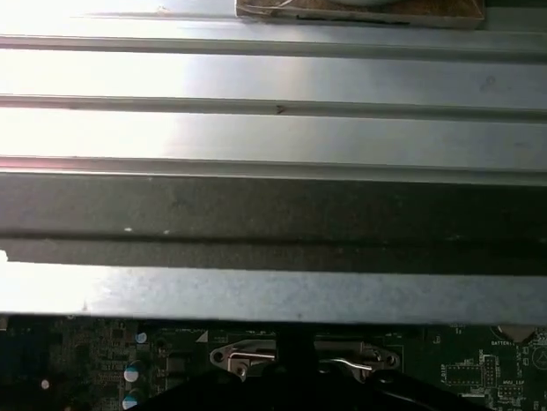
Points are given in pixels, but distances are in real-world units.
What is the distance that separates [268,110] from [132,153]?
9.1 centimetres

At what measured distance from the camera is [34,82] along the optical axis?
0.223 meters

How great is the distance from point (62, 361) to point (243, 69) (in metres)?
0.202

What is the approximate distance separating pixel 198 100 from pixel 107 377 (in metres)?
0.171

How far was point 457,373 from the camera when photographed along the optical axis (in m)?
0.189

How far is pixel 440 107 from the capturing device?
227 millimetres

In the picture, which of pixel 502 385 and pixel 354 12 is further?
pixel 354 12

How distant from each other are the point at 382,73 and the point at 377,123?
1.30 inches

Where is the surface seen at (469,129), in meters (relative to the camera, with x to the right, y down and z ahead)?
(0.128, -0.050, 0.227)

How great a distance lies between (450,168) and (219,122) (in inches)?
5.93

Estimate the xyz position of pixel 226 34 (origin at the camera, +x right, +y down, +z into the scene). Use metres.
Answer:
(-0.031, -0.111, 0.229)

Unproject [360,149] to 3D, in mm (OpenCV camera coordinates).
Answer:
(56, -36, 225)

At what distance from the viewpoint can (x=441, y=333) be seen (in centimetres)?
19.1

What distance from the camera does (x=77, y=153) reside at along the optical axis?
21.9 cm

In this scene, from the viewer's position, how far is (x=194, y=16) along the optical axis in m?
0.232

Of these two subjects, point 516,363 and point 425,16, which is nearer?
point 516,363

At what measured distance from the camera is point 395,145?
225 millimetres

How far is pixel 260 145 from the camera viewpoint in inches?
8.85

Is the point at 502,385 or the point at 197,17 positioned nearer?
the point at 502,385

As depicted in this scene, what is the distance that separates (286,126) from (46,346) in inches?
7.43

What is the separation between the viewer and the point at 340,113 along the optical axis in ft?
0.755
